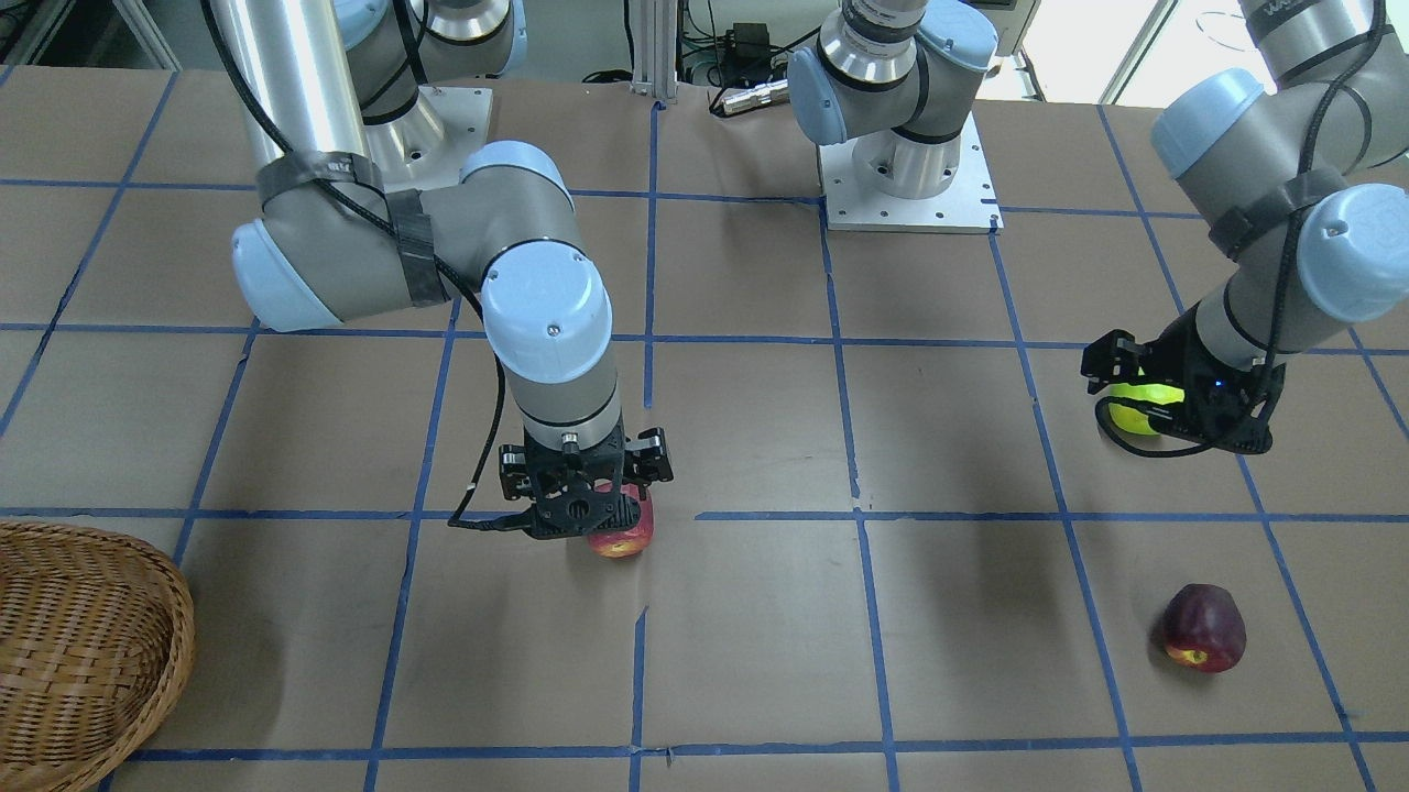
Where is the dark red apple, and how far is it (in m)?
(1203, 630), 0.749 m
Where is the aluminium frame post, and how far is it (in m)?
(655, 22), 1.088 m
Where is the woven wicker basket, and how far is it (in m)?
(97, 629), 0.748 m
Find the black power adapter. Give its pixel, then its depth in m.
(746, 61), 2.243 m
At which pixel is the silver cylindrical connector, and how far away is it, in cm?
(766, 94), 117.4 cm
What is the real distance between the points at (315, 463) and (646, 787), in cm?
50.6
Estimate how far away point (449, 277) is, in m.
0.52
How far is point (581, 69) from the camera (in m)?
2.26
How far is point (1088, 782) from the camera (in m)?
0.74
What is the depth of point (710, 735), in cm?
74.3
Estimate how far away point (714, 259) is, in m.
1.04
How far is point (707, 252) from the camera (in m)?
1.05
